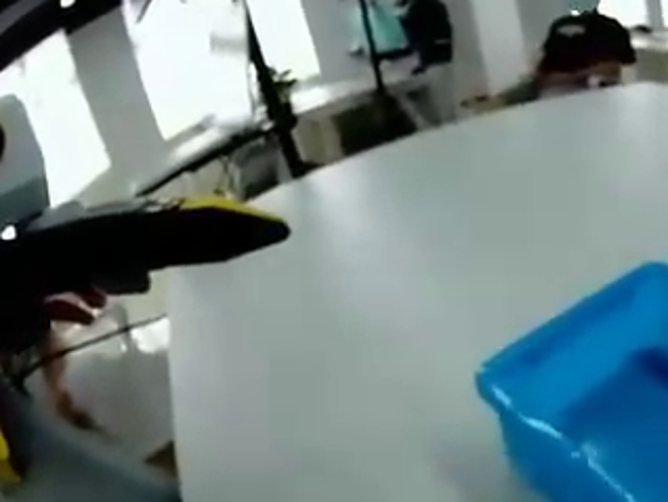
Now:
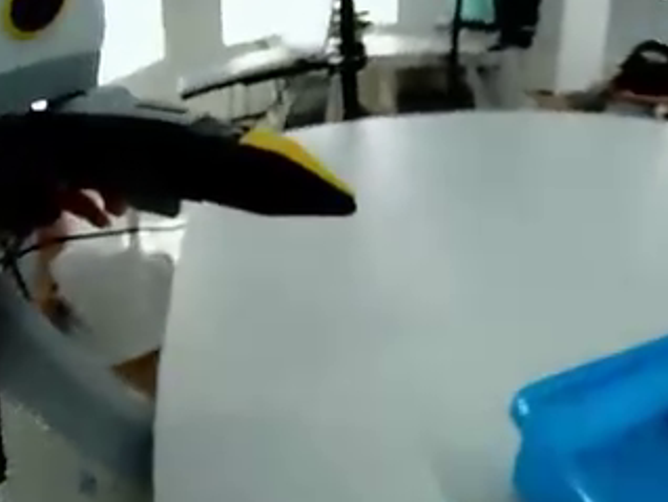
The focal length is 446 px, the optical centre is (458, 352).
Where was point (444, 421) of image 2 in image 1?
[434, 420]
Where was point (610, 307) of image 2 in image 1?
[570, 277]
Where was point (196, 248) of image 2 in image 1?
[181, 322]
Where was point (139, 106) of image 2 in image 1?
[91, 209]
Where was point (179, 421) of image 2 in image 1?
[201, 479]
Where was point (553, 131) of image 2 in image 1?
[494, 130]
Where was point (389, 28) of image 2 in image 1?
[314, 80]
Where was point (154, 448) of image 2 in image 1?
out of view
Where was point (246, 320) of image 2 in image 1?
[242, 381]
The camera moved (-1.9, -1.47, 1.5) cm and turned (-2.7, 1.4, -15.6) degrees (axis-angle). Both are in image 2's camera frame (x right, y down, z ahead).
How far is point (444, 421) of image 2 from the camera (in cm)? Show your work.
Match in image 1: (434, 420)
Lens distortion: small
Without the rotation = (434, 420) rotated by (2.7, -1.4, 15.6) degrees = (409, 389)
Parallax in x = 409 - 444 = -35 px
Pixels from centre = 409 - 458 = -49 px
Depth = (focal length * move right - pixels from centre * move ahead) / parallax = (446 * (-1.9) - (-49) * 1.5) / (-35) = (-847.4 - (-73.5)) / (-35) = -773.9 / (-35) = 22.1 cm
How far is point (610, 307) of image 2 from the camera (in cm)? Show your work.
Match in image 1: (570, 277)
Lens distortion: too large to triangulate
Estimated depth ≈ 29.5 cm
